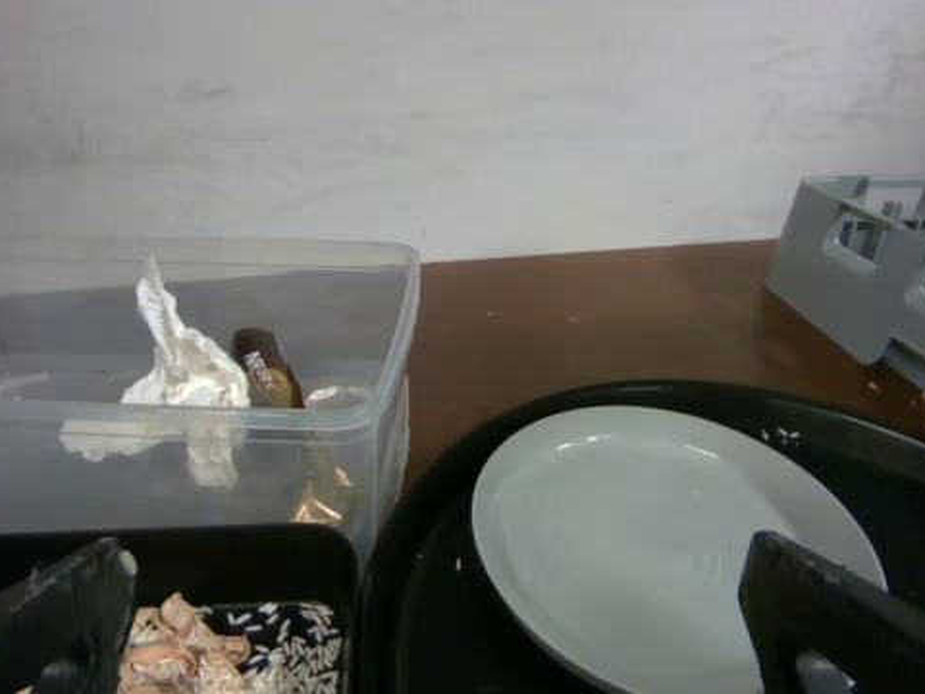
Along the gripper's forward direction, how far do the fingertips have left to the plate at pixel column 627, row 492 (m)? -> 0.204 m
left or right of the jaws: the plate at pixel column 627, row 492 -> right
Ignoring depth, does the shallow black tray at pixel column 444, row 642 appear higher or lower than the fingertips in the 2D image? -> lower
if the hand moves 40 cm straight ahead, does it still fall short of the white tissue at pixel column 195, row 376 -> no
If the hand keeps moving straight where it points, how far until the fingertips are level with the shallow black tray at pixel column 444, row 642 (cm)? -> 11.5 cm
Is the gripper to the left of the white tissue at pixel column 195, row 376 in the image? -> no
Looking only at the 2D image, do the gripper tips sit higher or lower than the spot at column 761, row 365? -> lower
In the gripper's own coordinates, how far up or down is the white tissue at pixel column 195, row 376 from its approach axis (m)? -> 0.097 m down
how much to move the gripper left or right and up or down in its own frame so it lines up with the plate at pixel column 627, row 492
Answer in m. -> 0.102 m right, 0.151 m down
